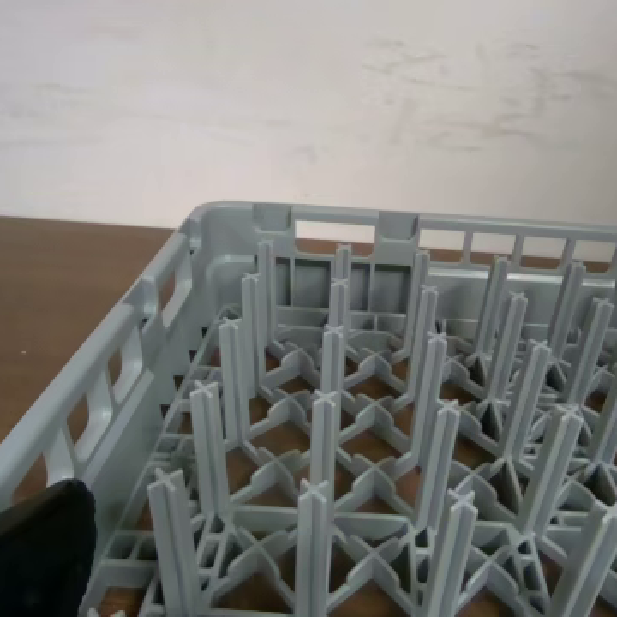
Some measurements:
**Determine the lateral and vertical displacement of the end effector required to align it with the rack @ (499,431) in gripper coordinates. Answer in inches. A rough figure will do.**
3 to the right, 6 down

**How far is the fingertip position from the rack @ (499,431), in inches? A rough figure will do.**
10

